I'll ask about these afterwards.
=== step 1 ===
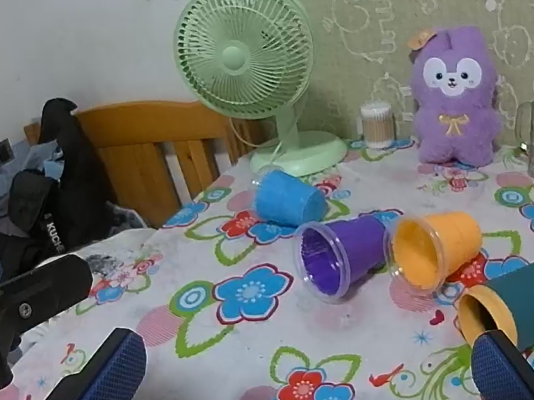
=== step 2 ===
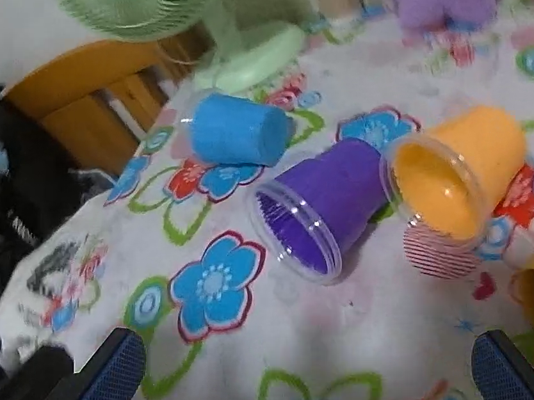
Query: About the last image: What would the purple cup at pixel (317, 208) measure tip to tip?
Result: Approx. 3.5 inches.
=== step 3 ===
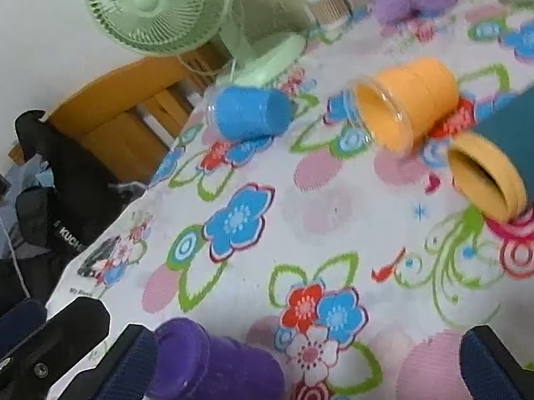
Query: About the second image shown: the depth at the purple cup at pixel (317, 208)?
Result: Approx. 8.4 inches.
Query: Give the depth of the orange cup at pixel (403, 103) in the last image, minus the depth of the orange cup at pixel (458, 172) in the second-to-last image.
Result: 3.3 inches.
